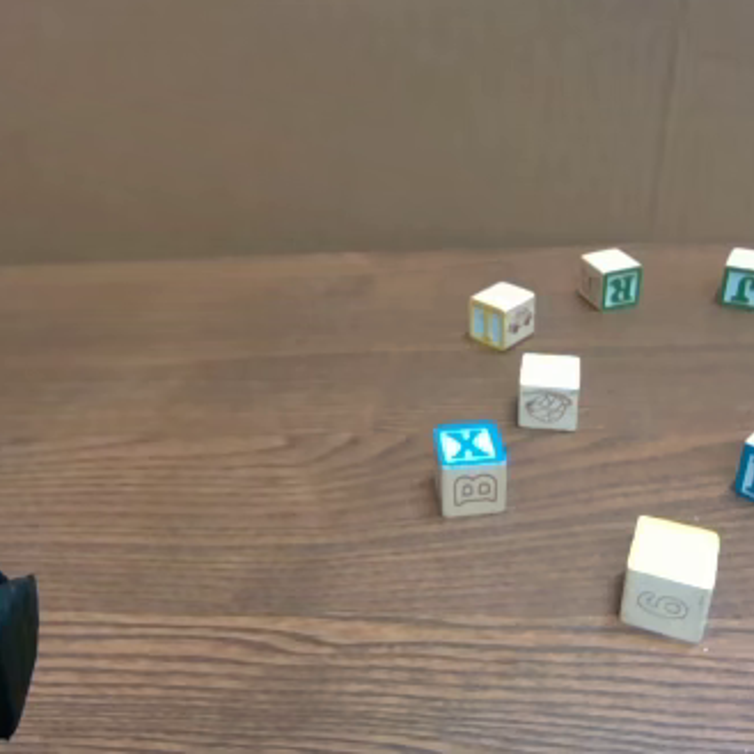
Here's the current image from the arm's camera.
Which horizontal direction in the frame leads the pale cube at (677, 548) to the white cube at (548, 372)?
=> left
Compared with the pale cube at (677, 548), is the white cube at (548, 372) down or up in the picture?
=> up
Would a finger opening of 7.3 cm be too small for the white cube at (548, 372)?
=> No
